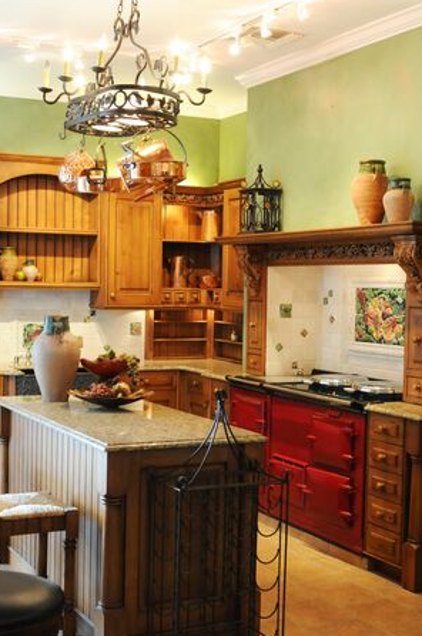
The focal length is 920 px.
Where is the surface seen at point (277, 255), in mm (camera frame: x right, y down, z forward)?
(480, -450, 6662)

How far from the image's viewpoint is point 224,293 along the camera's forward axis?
7.79 metres

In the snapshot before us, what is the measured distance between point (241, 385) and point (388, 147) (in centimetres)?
201

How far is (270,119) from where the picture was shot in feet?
22.0

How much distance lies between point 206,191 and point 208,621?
475 cm

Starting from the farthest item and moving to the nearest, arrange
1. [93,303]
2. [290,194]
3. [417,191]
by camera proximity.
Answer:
1. [93,303]
2. [290,194]
3. [417,191]

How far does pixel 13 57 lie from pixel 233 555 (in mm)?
4143

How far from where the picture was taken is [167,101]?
4134mm

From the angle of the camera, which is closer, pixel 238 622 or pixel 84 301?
pixel 238 622

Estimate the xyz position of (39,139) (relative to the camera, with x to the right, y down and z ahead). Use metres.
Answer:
(-1.42, -1.48, 7.56)

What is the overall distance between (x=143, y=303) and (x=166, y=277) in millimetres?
496

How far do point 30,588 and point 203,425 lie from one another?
63.8 inches

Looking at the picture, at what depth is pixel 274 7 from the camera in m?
5.33

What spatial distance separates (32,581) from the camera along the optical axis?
2883 mm

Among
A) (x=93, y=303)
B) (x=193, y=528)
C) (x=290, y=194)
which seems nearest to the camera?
(x=193, y=528)

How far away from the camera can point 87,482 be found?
13.5ft

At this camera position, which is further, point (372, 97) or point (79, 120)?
point (372, 97)

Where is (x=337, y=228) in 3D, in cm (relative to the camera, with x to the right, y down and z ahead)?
(78, -55, 570)

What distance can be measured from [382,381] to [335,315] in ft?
2.46

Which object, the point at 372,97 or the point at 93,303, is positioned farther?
the point at 93,303

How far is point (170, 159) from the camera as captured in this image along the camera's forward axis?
4.42 meters

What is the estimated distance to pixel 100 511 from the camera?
390 cm

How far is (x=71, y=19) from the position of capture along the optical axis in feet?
18.4
